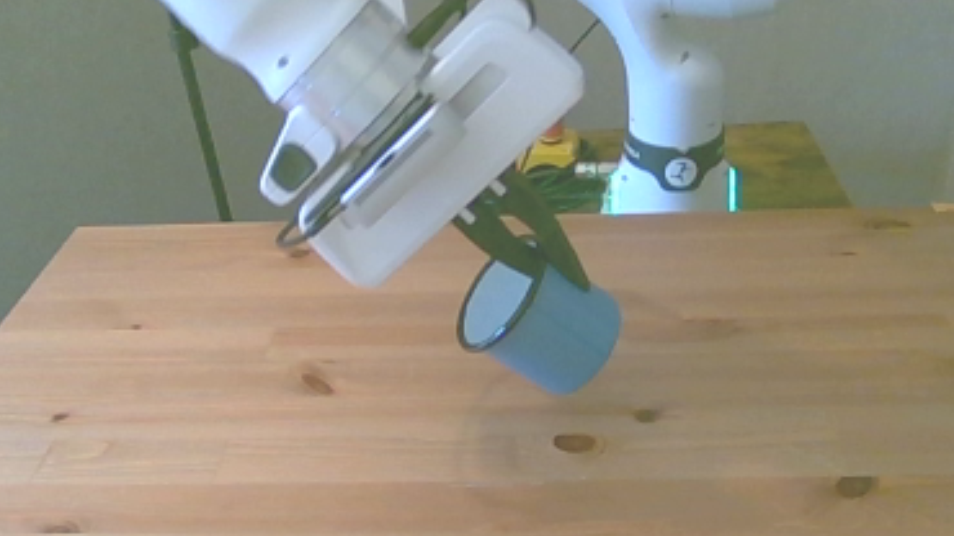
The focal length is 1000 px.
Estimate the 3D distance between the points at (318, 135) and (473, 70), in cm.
9.7
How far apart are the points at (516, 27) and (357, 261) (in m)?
0.181
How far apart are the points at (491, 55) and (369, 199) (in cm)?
12.0
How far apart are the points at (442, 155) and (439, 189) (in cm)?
2.2
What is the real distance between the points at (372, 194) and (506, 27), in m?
0.134
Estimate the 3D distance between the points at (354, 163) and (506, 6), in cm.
13.0
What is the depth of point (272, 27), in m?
0.547
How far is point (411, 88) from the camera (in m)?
0.587
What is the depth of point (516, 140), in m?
0.598
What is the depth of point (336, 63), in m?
0.555
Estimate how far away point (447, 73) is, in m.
0.580
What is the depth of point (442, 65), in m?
0.578
